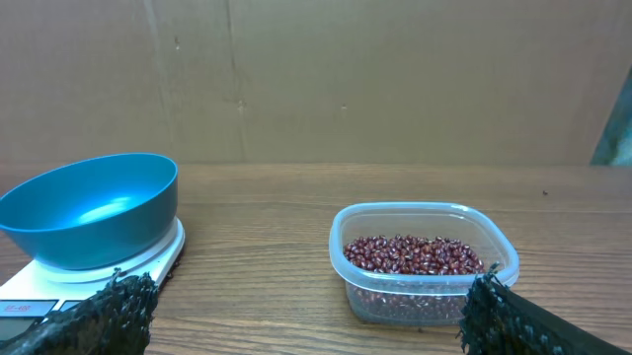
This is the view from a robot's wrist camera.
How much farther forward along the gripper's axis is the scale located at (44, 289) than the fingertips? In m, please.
0.165 metres

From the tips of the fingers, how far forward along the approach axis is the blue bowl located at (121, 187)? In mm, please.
297 millimetres

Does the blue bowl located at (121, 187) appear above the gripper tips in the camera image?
yes

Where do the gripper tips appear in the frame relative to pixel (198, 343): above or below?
above

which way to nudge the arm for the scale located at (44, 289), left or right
left

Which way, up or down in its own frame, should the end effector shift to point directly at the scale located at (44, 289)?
down

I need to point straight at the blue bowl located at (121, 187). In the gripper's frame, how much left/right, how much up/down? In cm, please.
25.2 centimetres to the left; 11.6 centimetres down

